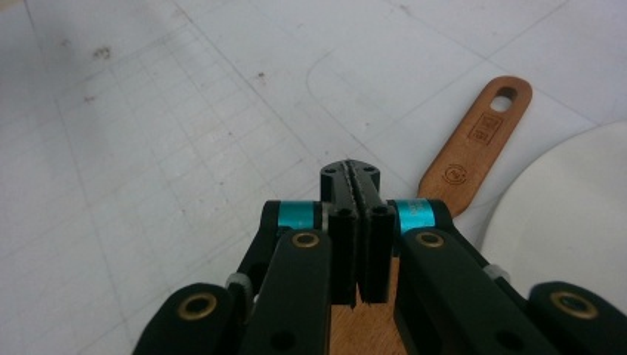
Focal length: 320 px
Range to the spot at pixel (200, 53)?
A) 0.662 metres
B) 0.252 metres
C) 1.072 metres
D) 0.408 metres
B) 0.252 metres
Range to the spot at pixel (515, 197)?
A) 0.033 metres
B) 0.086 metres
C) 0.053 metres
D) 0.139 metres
D) 0.139 metres
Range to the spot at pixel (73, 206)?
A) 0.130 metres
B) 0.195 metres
B) 0.195 metres
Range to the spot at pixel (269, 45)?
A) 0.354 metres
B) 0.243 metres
B) 0.243 metres
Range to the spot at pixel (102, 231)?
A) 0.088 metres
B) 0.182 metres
B) 0.182 metres
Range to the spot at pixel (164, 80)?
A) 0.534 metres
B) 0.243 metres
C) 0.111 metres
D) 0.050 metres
B) 0.243 metres
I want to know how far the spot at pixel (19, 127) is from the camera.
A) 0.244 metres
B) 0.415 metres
A) 0.244 metres
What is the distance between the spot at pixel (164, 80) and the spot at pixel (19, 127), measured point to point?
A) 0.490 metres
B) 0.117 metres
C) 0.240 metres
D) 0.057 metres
B) 0.117 metres
